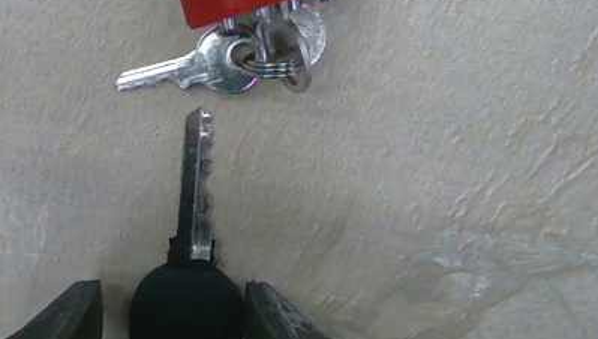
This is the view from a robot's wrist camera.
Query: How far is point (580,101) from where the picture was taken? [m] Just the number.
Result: 0.150
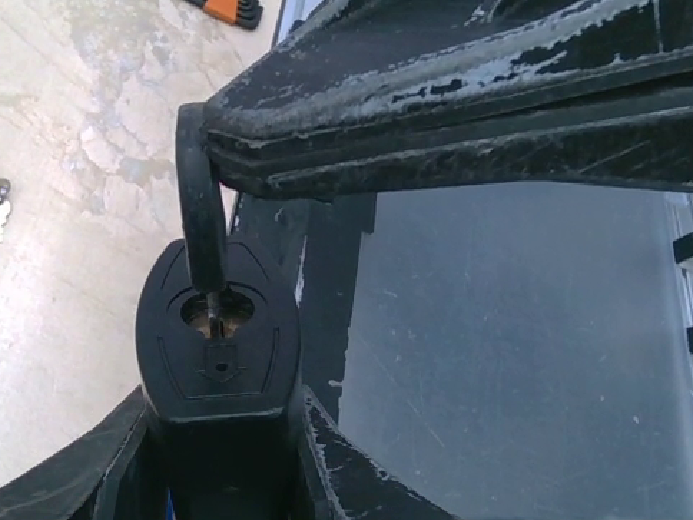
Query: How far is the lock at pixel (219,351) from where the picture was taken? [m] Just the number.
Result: 0.099
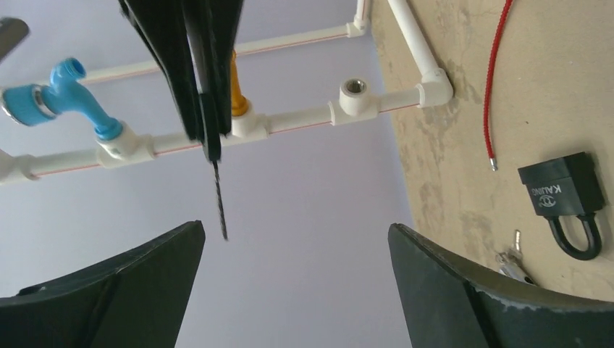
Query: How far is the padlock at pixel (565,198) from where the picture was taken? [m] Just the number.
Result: 0.250
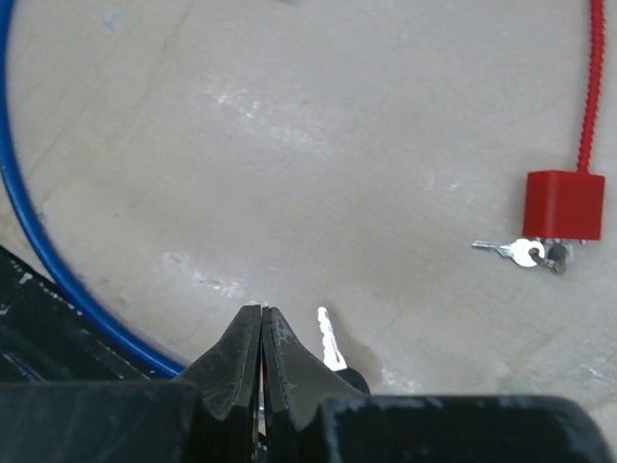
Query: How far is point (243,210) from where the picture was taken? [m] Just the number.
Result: 0.283
